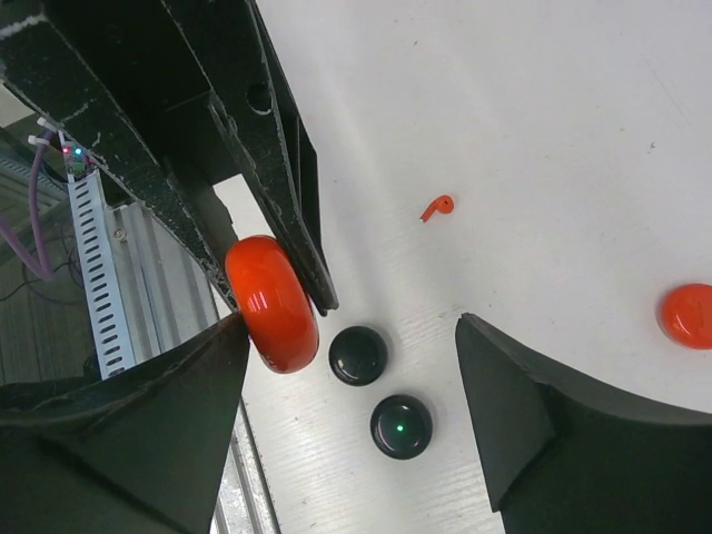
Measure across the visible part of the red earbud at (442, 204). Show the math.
Real size ≈ 2.8 cm
Opposite edges: (423, 212), (453, 201)
Size in pixels = √((453 - 423)² + (212 - 201)²) = 32 px
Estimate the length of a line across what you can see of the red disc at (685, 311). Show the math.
Real size ≈ 4.6 cm
Opposite edges: (685, 284), (685, 346)
Size in pixels = 346 - 284 = 62 px
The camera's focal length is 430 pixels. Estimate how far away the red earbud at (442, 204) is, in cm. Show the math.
Depth = focal length × real size / size in pixels = 430 × 2.8 / 32 = 37.6 cm
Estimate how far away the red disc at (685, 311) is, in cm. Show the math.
Depth = focal length × real size / size in pixels = 430 × 4.6 / 62 = 31.9 cm
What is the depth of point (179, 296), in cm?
41.9
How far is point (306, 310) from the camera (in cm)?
14.6
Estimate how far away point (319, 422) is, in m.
0.365
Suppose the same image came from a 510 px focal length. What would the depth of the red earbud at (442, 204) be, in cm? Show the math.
Depth = focal length × real size / size in pixels = 510 × 2.8 / 32 = 44.6 cm
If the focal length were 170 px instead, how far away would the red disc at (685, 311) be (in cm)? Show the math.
Depth = focal length × real size / size in pixels = 170 × 4.6 / 62 = 12.6 cm
